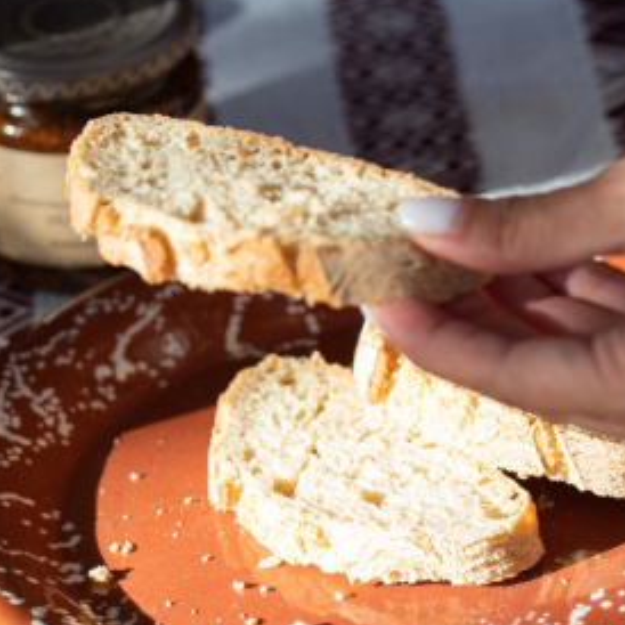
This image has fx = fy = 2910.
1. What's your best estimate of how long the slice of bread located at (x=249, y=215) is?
10.3 cm.
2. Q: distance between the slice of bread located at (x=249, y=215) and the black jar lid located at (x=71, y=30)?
15.5 cm.
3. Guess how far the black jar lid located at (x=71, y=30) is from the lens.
84.5 cm.
